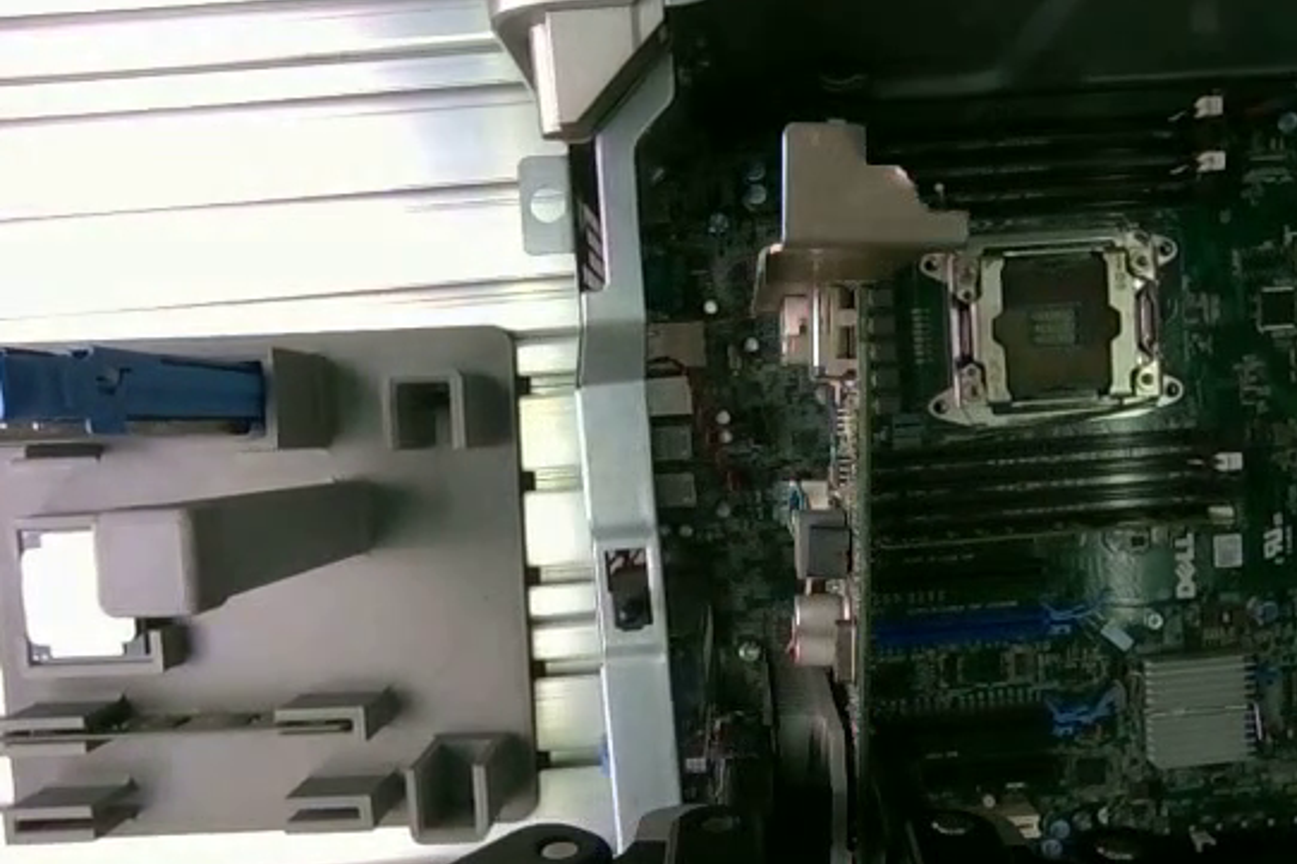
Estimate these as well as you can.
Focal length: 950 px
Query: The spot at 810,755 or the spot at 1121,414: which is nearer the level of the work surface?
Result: the spot at 1121,414
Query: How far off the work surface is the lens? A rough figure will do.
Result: 15 inches
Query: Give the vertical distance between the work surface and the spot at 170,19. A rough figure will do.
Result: 0 inches
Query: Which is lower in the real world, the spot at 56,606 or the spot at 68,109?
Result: the spot at 68,109
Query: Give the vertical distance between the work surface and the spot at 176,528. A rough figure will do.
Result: 6 inches
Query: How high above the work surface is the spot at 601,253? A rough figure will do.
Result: 6 inches
